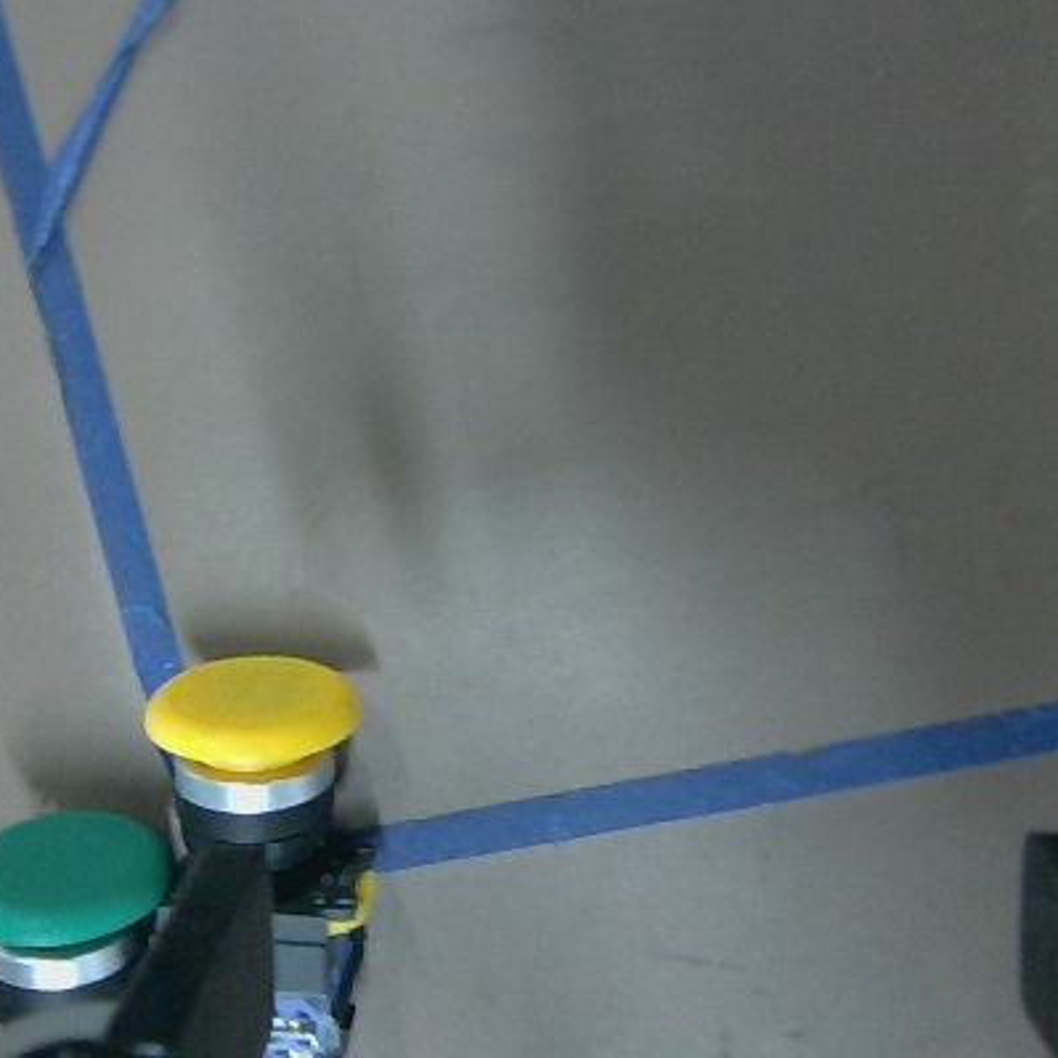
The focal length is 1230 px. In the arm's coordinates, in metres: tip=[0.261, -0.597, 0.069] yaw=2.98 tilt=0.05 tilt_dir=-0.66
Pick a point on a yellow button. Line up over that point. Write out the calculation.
Yellow button: at (247, 714)
Where the gripper would land: (627, 692)
Gap right in the picture ≈ -0.071 m
Gap up in the picture ≈ -0.001 m
Picture right, in the arm's axes = (cos(yaw), sin(yaw)) = (cos(2.98), sin(2.98)) = (-0.987, 0.161)
Picture up, in the arm's axes = (-sin(yaw), cos(yaw)) = (-0.161, -0.987)
Move = gap right × picture right + gap up × picture up = -0.071 × (-0.987, 0.161) + (-0.001) × (-0.161, -0.987) = (0.070, -0.010) m
Target = tip + move = (0.261, -0.597) + (0.070, -0.010) = (0.331, -0.607) m
Distance to move = √(0.070² + (-0.010)²) = 0.071 m
Lined up already (within 0.02 m)? 0.071 ≥ 0.02, so no
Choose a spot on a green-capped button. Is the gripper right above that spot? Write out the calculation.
Green-capped button: at (64, 879)
Where the gripper would land: (627, 692)
Gap right in the picture ≈ -0.108 m
Gap up in the picture ≈ -0.034 m
Picture right, in the arm's axes = (cos(yaw), sin(yaw)) = (cos(2.98), sin(2.98)) = (-0.987, 0.161)
Picture up, in the arm's axes = (-sin(yaw), cos(yaw)) = (-0.161, -0.987)
Move = gap right × picture right + gap up × picture up = -0.108 × (-0.987, 0.161) + (-0.034) × (-0.161, -0.987) = (0.112, 0.016) m
Target = tip + move = (0.261, -0.597) + (0.112, 0.016) = (0.373, -0.581) m
Distance to move = √(0.112² + 0.016²) = 0.113 m
Lined up (within 0.02 m)? 0.113 ≥ 0.02, so no
